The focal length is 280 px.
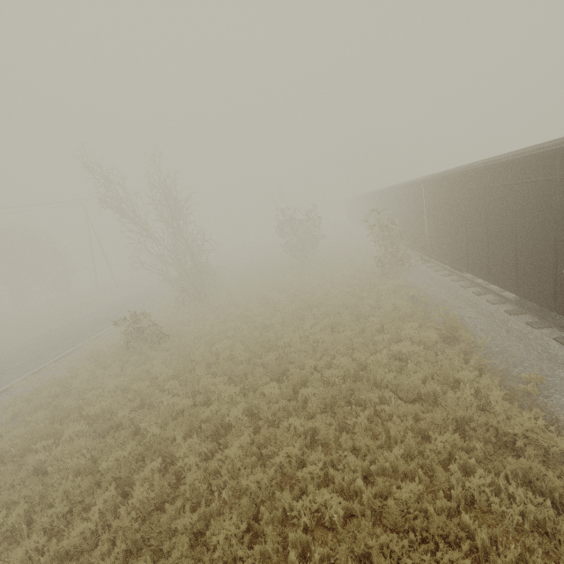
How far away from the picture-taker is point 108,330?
62.7ft

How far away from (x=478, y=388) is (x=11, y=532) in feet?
36.8

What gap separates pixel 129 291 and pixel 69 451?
30.3 meters

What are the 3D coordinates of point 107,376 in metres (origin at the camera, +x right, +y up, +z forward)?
(-7.25, -3.95, 11.75)

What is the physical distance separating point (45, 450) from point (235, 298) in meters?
13.1

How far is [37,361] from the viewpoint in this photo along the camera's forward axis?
1548cm

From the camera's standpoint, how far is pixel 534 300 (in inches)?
286

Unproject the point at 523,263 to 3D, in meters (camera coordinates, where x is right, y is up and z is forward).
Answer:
(6.37, 0.48, 7.42)

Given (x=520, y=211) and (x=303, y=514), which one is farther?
(x=520, y=211)

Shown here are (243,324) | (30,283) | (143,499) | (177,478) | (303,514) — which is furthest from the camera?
(30,283)

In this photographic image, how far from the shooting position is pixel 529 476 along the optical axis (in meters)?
4.88

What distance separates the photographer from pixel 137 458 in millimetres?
7266

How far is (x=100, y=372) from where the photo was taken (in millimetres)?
12203

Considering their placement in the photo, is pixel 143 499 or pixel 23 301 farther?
pixel 23 301

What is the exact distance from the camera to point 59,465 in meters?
7.27

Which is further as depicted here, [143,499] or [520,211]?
[520,211]

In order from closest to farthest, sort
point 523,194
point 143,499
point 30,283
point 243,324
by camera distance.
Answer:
point 143,499
point 523,194
point 243,324
point 30,283

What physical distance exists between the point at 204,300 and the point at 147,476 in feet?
46.1

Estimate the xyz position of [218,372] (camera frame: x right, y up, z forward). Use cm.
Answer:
(-227, -325, 1016)

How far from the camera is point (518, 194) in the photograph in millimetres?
7172

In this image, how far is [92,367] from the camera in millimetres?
12922

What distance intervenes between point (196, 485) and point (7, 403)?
1072cm
